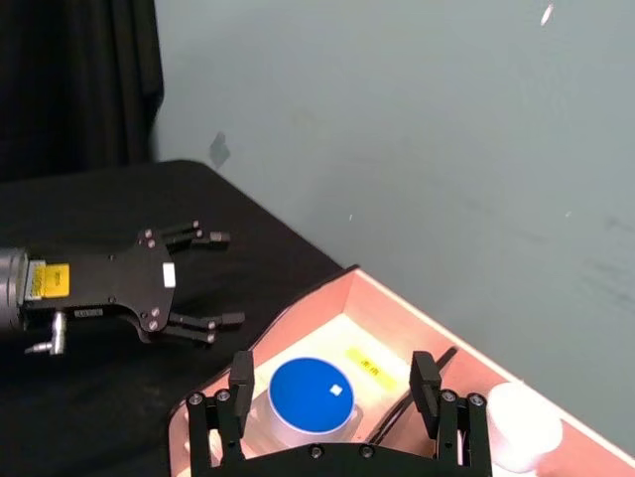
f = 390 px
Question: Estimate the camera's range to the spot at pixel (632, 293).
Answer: ~13.7 in

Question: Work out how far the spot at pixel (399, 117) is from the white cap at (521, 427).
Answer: ~14.4 in

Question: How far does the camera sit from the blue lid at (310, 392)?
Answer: ~9.3 in

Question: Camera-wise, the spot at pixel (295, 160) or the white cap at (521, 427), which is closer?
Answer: The white cap at (521, 427)

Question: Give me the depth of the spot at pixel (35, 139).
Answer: ~32.1 in

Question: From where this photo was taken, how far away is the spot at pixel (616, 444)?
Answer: ~15.4 in

